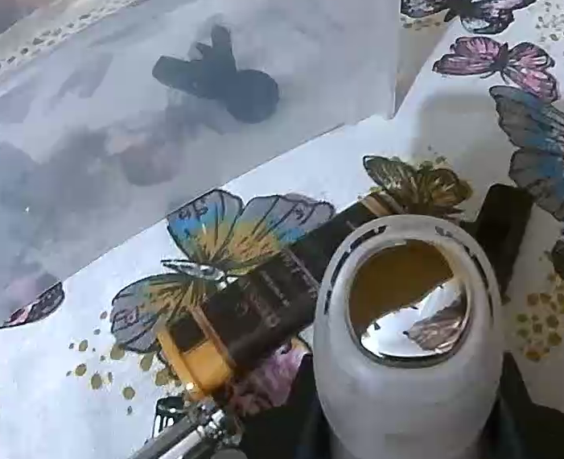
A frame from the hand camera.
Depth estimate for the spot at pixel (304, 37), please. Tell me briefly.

Along the camera's viewing axis, the spot at pixel (304, 37) is 14.1 cm out.

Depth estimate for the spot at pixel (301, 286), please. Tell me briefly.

Along the camera's viewing axis, the spot at pixel (301, 286) is 13.2 cm out.

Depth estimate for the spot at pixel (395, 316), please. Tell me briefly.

Along the camera's viewing axis, the spot at pixel (395, 316) is 9.7 cm out.

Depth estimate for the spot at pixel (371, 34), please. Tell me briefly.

Along the camera's viewing axis, the spot at pixel (371, 34) is 15.1 cm out.

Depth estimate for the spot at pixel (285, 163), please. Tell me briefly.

Along the camera's viewing axis, the spot at pixel (285, 163) is 17.2 cm out.

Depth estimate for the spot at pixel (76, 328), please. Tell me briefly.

Along the camera's viewing axis, the spot at pixel (76, 328) is 14.8 cm out.

